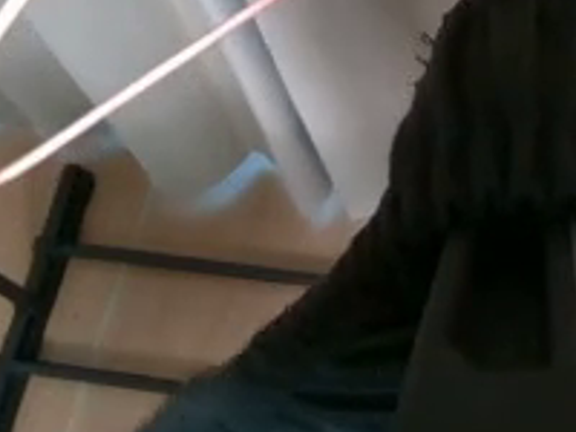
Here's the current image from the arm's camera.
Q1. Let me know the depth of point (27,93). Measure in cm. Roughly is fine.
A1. approximately 132 cm

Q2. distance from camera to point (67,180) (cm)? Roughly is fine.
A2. approximately 147 cm

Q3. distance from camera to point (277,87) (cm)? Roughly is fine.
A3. approximately 102 cm

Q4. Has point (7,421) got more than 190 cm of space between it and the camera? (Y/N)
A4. N

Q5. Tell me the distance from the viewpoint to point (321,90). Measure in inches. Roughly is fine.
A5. approximately 39 in

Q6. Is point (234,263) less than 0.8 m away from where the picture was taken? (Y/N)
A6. N

